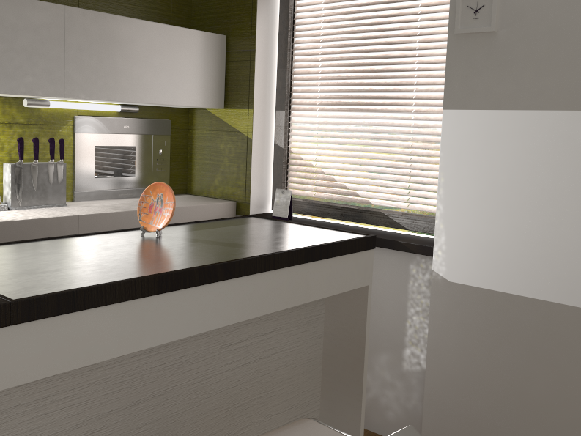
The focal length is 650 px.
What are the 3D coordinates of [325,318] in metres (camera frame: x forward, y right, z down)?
(2.69, 0.14, 0.41)

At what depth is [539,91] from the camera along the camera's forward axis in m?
2.59

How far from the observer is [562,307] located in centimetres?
261

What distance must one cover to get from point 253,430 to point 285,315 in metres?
0.44

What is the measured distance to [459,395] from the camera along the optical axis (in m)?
2.93

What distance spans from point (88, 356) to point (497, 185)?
184 centimetres

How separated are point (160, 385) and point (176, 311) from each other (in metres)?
0.39

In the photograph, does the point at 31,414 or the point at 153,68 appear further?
the point at 153,68

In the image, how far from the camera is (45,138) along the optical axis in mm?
3368

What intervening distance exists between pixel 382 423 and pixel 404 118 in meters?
1.56

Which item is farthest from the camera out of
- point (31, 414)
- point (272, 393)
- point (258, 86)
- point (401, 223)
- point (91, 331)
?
point (258, 86)

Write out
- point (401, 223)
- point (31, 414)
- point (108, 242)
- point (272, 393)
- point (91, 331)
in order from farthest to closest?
point (401, 223), point (272, 393), point (108, 242), point (31, 414), point (91, 331)

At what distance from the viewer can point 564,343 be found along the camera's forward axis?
262cm

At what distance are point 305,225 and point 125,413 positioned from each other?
110cm

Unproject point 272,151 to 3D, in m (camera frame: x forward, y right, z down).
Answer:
(3.91, -0.11, -0.40)

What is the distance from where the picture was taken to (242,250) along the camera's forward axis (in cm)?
212

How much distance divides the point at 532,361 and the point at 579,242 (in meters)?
0.54

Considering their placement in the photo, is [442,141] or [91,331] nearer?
[91,331]

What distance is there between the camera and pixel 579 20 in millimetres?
2472

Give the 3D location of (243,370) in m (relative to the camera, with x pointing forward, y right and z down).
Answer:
(2.35, -0.17, 0.55)

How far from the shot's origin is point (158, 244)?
85.5 inches

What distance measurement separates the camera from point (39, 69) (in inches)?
116

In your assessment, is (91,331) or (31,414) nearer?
(91,331)
